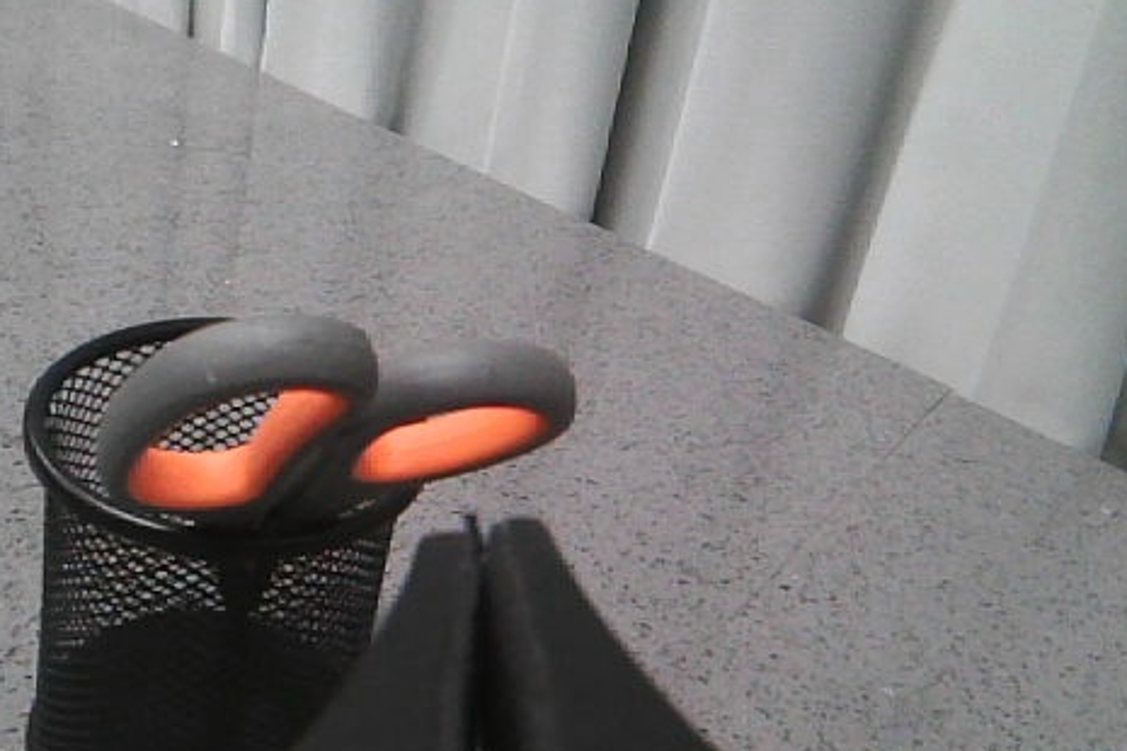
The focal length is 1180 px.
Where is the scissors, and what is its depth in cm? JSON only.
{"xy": [292, 381], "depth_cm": 16.8}
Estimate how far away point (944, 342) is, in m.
0.588
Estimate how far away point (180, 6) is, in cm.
83.6
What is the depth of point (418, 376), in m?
0.187
